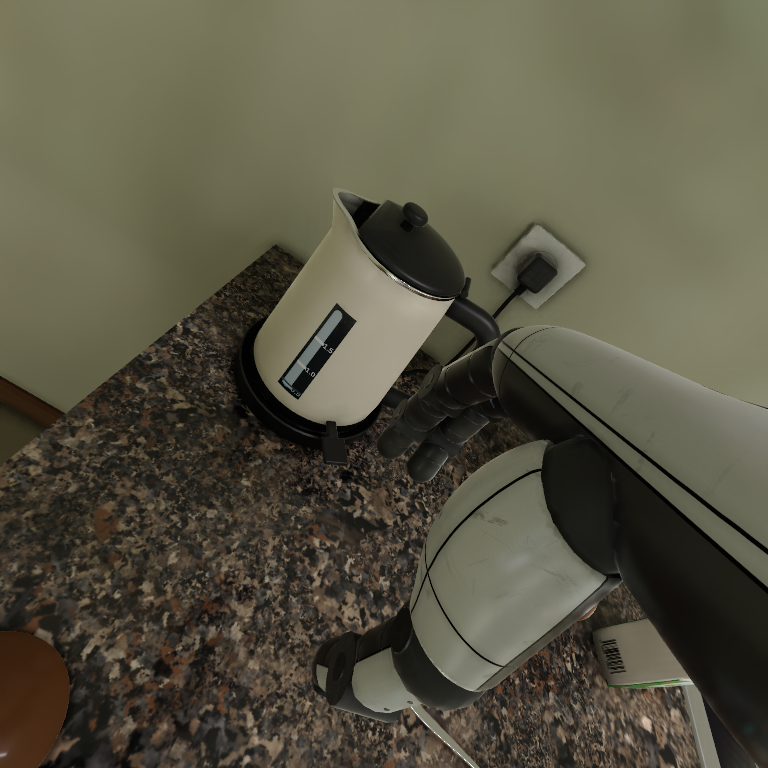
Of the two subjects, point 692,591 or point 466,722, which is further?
point 466,722

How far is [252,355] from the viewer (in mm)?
442

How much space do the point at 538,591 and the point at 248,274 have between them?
1.779 feet

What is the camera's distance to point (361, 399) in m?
0.42

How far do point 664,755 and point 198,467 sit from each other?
60.3cm

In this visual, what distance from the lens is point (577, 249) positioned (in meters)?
0.52

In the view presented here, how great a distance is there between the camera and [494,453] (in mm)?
624

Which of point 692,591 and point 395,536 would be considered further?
point 395,536

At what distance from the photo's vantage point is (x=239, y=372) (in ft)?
1.43

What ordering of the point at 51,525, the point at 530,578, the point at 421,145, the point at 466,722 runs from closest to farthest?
the point at 530,578 < the point at 51,525 < the point at 466,722 < the point at 421,145

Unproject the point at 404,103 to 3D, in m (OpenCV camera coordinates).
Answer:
(0.023, -0.319, 0.476)

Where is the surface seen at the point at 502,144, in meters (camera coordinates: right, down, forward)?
(0.135, -0.273, 0.476)

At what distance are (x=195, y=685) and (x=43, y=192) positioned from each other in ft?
2.54

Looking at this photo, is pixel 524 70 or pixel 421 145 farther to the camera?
pixel 421 145

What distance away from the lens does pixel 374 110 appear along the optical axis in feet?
1.60

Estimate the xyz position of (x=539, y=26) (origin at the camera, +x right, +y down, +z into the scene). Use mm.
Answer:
(152, -349, 408)

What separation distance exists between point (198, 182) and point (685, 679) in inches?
33.17

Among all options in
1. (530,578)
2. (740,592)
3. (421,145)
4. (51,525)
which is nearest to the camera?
(740,592)

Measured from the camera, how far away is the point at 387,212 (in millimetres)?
363

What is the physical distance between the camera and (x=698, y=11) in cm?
37.5

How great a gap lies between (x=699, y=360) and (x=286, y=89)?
0.64m

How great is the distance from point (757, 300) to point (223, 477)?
0.64 m

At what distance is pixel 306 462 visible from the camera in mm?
437
